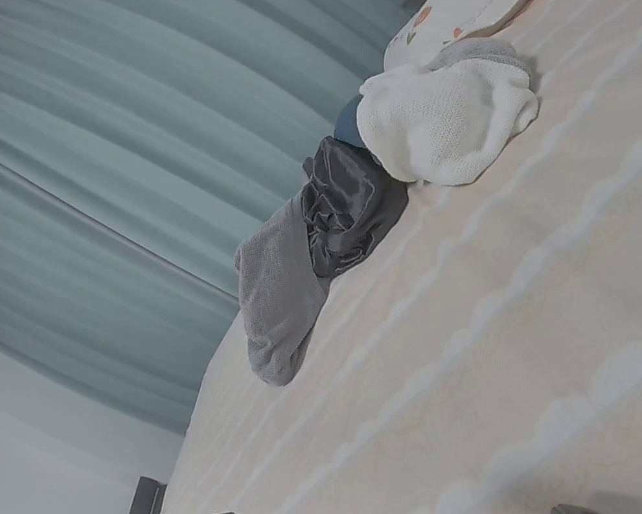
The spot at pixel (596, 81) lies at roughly 181 millimetres from the camera.
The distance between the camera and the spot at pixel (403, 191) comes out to 367 millimetres.
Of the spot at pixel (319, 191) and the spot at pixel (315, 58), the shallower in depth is the spot at pixel (319, 191).
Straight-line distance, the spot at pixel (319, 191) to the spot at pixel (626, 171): 330 millimetres.
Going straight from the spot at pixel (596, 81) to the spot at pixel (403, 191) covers 216 millimetres.
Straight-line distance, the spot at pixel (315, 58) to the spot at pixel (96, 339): 2071 millimetres.
